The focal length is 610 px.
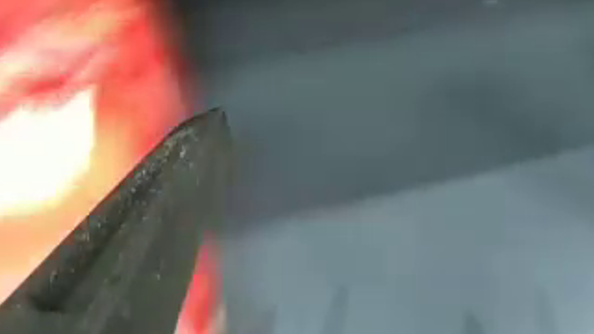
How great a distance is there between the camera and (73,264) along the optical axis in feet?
0.299

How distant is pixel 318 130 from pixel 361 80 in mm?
58

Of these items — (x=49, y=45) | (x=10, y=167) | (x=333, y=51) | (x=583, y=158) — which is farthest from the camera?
(x=333, y=51)

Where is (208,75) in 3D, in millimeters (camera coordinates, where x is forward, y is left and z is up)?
(468, 62, 67)

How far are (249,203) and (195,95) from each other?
112mm

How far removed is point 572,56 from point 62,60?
1.153 ft

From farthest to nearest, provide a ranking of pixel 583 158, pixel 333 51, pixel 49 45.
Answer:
pixel 333 51 > pixel 583 158 > pixel 49 45

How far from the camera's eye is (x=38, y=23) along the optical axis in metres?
0.298

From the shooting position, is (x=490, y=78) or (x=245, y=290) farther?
(x=490, y=78)

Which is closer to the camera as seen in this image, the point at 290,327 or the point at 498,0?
the point at 290,327

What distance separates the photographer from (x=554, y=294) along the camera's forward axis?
0.316 metres

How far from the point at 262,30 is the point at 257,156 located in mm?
112

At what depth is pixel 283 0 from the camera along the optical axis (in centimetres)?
45.8

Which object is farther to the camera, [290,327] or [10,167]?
[290,327]

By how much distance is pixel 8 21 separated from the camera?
0.295 m

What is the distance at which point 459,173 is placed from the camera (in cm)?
38.0

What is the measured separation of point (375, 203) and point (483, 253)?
7.3 cm

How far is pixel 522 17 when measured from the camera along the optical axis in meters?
0.482

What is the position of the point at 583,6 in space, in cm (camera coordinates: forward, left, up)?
(48.9, -24.5, 13.9)

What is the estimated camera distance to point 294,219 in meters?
0.371

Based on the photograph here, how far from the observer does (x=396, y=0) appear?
482 millimetres

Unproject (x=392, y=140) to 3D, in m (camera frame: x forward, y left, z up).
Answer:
(0.406, -0.065, 0.018)

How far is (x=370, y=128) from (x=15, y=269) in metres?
0.269
